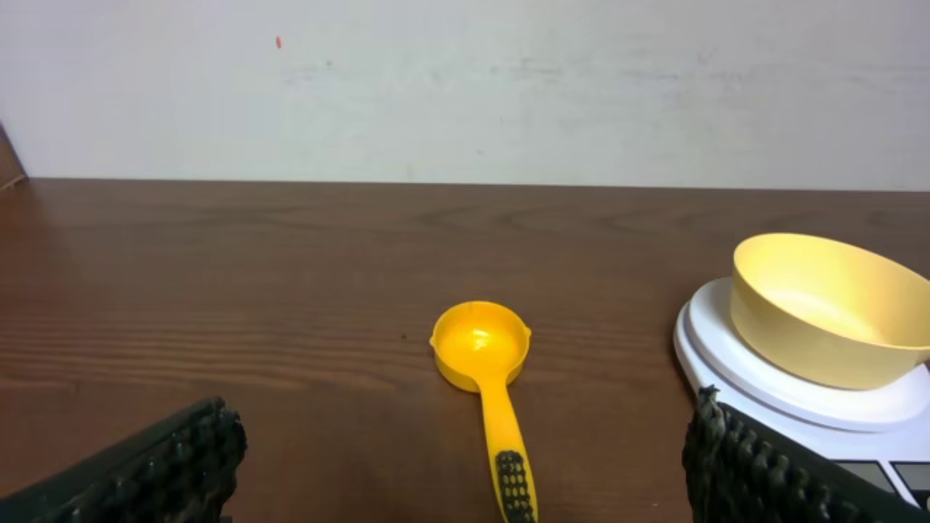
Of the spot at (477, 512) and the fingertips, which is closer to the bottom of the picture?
The spot at (477, 512)

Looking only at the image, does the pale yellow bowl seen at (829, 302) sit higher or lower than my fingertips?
Higher

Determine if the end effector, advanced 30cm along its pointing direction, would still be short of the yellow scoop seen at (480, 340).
Nope

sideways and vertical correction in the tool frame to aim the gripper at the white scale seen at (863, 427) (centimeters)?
Right 22.1cm, down 12.5cm

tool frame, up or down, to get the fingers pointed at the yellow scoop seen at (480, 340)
Down

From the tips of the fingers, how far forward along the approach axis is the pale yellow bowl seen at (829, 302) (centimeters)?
21.2cm

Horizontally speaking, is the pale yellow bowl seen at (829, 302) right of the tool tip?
Yep

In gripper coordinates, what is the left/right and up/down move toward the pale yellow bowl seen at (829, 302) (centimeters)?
Right 25.3cm, down 9.8cm

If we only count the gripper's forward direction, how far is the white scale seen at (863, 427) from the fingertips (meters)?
0.123m

